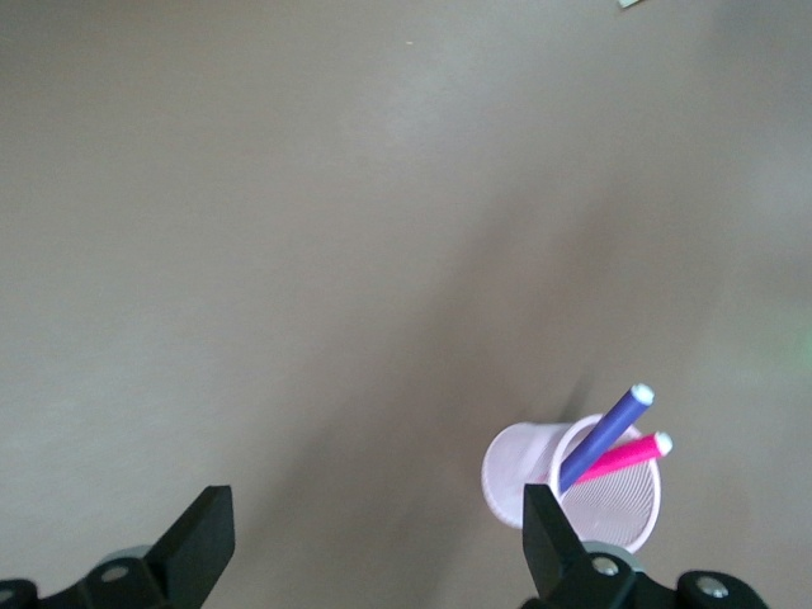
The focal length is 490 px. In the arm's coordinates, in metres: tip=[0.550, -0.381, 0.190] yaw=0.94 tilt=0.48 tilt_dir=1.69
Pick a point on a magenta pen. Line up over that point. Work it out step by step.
Magenta pen: pixel (632, 454)
Spot straight below the gripper: (295, 461)
Offset right in the picture ≈ 0.212 m
Offset up in the picture ≈ 0.000 m
Picture right, in the arm's axes = (cos(yaw), sin(yaw)) = (cos(0.94), sin(0.94)) = (0.590, 0.808)
Picture up, in the arm's axes = (-sin(yaw), cos(yaw)) = (-0.808, 0.590)
Move = offset right × picture right + offset up × picture up = 0.212 × (0.590, 0.808) + 0.000 × (-0.808, 0.590) = (0.125, 0.171) m
New position = tip + move = (0.550, -0.381) + (0.125, 0.171) = (0.675, -0.210) m
Length of the move = √(0.125² + 0.171²) = 0.212 m
Lined up before the move (within 0.02 m)? 0.212 ≥ 0.02, so no
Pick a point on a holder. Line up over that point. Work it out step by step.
Holder: pixel (523, 472)
Spot straight below the gripper: (295, 461)
Offset right in the picture ≈ 0.164 m
Offset up in the picture ≈ -0.013 m
Picture right, in the arm's axes = (cos(yaw), sin(yaw)) = (cos(0.94), sin(0.94)) = (0.590, 0.808)
Picture up, in the arm's axes = (-sin(yaw), cos(yaw)) = (-0.808, 0.590)
Move = offset right × picture right + offset up × picture up = 0.164 × (0.590, 0.808) + (-0.013) × (-0.808, 0.590) = (0.107, 0.125) m
New position = tip + move = (0.550, -0.381) + (0.107, 0.125) = (0.657, -0.256) m
Length of the move = √(0.107² + 0.125²) = 0.165 m
Lined up before the move (within 0.02 m)? 0.165 ≥ 0.02, so no
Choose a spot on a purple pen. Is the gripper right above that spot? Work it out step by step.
Purple pen: pixel (608, 433)
Spot straight below the gripper: (295, 461)
Offset right in the picture ≈ 0.187 m
Offset up in the picture ≈ 0.015 m
Picture right, in the arm's axes = (cos(yaw), sin(yaw)) = (cos(0.94), sin(0.94)) = (0.590, 0.808)
Picture up, in the arm's axes = (-sin(yaw), cos(yaw)) = (-0.808, 0.590)
Move = offset right × picture right + offset up × picture up = 0.187 × (0.590, 0.808) + 0.015 × (-0.808, 0.590) = (0.098, 0.160) m
New position = tip + move = (0.550, -0.381) + (0.098, 0.160) = (0.648, -0.221) m
Length of the move = √(0.098² + 0.160²) = 0.188 m
Lined up (within 0.02 m)? 0.188 ≥ 0.02, so no
